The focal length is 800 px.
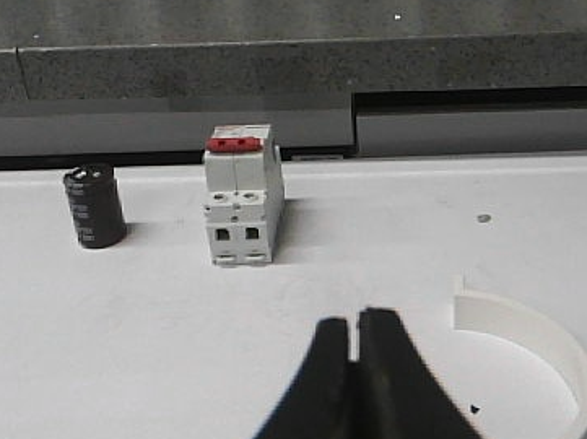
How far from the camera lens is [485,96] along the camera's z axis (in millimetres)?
572

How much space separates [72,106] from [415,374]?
537mm

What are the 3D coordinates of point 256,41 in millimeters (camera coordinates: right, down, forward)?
(-26, -121, 539)

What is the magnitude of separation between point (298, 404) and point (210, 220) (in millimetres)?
381

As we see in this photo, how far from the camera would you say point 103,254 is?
510 millimetres

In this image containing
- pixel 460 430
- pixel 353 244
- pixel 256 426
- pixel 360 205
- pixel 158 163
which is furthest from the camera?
pixel 158 163

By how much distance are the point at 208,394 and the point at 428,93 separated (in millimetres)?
293

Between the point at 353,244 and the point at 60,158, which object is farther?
the point at 60,158

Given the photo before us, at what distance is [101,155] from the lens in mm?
619

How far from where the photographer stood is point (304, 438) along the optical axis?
0.083 metres

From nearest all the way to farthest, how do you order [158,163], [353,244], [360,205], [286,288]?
[286,288] → [353,244] → [360,205] → [158,163]

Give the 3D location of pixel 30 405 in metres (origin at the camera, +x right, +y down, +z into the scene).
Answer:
(-0.123, 0.087, 0.398)

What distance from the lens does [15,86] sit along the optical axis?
56.8cm

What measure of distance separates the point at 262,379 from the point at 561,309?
0.160 m

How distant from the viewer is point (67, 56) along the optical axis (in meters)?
0.554

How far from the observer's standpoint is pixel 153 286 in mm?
473

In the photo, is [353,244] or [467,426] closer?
[467,426]

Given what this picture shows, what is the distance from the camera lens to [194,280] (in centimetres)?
47.6

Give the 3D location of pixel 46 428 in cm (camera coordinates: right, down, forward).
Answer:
(-11.1, 9.4, 38.4)

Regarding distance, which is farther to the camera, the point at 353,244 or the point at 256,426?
the point at 353,244

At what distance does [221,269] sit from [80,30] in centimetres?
22.9

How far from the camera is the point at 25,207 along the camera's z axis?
1.879ft

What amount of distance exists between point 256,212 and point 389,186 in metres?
0.127
